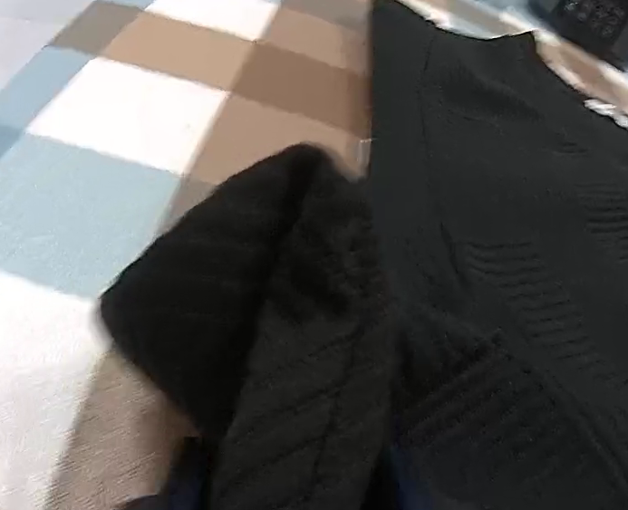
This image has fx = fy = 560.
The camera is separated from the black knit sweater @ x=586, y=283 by twenty-four centimetres.
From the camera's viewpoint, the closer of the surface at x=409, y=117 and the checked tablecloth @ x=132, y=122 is the checked tablecloth @ x=132, y=122.
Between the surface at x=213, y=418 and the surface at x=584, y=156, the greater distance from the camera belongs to the surface at x=584, y=156.
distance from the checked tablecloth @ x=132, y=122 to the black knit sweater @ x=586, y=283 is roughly twenty-two centimetres
